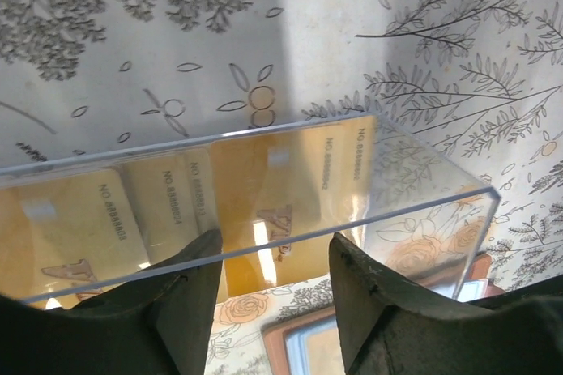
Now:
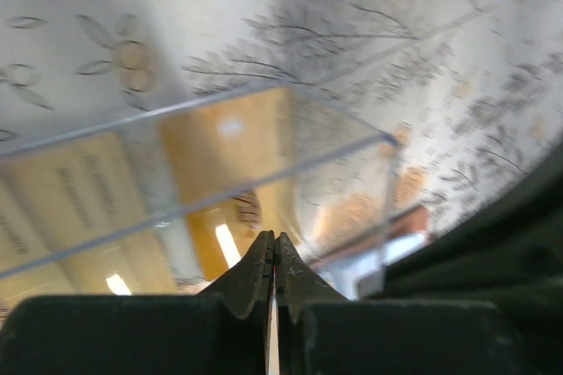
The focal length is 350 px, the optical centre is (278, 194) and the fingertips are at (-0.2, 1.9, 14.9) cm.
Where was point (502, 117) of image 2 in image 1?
out of view
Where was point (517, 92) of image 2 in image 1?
out of view
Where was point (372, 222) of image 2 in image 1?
[434, 262]
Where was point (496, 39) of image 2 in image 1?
out of view
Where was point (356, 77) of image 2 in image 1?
[448, 129]
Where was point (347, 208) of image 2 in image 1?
[414, 246]
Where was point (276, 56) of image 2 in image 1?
[382, 106]
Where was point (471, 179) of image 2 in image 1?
[540, 233]
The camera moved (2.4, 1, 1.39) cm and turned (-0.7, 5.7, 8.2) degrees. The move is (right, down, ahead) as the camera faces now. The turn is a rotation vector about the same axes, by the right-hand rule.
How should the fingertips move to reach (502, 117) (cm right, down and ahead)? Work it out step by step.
In image 1: out of view, so can't triangulate
Estimated depth ≈ 22.2 cm
Right of the camera ≈ 14.5 cm
Down from the camera ≈ -5.0 cm
Offset = (right, down, depth) − fingertips = (14.5, -5.0, 22.2) − (-0.2, 1.9, 14.9) = (14.7, -6.9, 7.3) cm
Is that point where the fingertips would close? no
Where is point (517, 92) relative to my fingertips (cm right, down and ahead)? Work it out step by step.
In image 1: out of view, so can't triangulate
Estimated depth ≈ 21.5 cm
Right of the camera ≈ 14.9 cm
Down from the camera ≈ -6.4 cm
Offset = (right, down, depth) − fingertips = (14.9, -6.4, 21.5) − (-0.2, 1.9, 14.9) = (15.1, -8.3, 6.6) cm
Is that point where the fingertips would close? no
